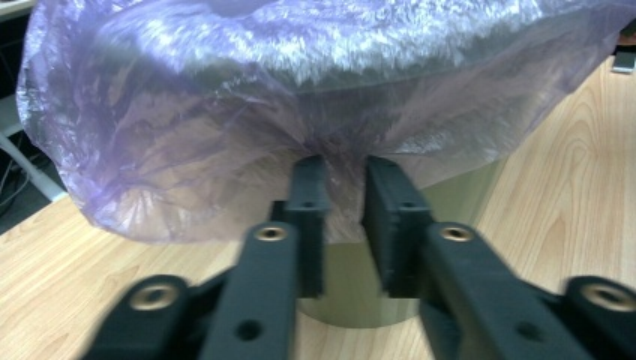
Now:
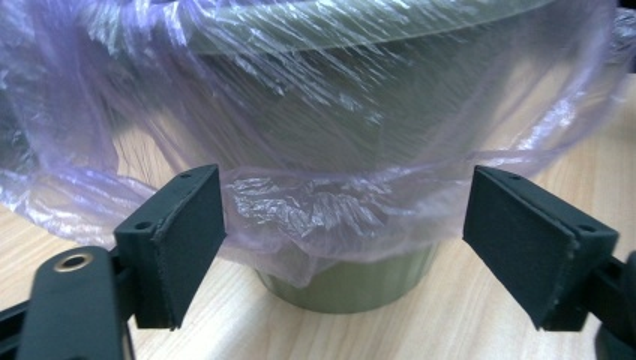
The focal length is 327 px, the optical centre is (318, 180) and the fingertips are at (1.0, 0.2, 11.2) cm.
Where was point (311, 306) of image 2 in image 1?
[333, 322]
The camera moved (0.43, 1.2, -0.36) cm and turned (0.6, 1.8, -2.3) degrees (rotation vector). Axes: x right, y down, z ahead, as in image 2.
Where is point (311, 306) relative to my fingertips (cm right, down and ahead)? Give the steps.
Match in image 1: (333, 322)
Lens distortion: small
With the camera's turn undone = (333, 322) rotated by (-0.6, -1.8, 2.3) degrees = (317, 326)
Shift in y = 326 - 306 = 20 px
Pixels from centre = 326 - 180 = 146 px
Depth = (focal length * move down - pixels from centre * move ahead) / shift = (327 * 1.2 - 146 * (-0.36)) / 20 = (392.4 - (-52.56)) / 20 = 444.96 / 20 = 22.2 cm
Right of the camera = (x - centre x) * depth / focal length = (311 - 318) * 22.2 / 327 = -0.5 cm
Down from the camera = (y - centre y) * depth / focal length = (306 - 180) * 22.2 / 327 = 8.6 cm
Offset = (right, down, depth) - fingertips = (-0.5, 8.6, 22.2) - (1.0, 0.2, 11.2) = (-1.5, 8.4, 11.0) cm
Between the fingers? no
